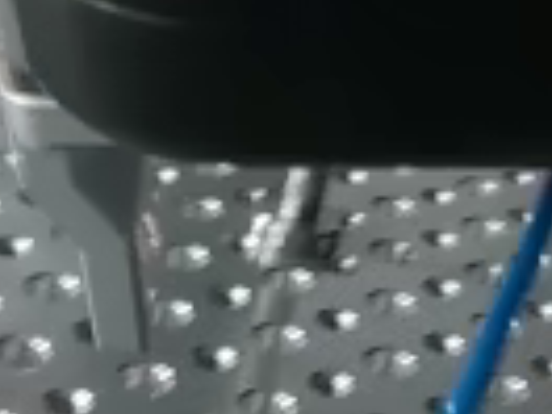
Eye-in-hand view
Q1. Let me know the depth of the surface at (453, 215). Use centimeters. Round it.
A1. Estimated at 27 cm.

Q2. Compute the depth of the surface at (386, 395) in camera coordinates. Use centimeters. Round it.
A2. Roughly 21 cm from the viewpoint.

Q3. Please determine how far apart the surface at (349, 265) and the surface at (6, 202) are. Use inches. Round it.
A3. roughly 3 in

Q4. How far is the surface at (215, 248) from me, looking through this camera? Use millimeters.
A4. 239 mm or so.

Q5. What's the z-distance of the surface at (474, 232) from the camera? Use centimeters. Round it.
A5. 27 cm, roughly.

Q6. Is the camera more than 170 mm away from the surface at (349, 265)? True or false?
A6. true

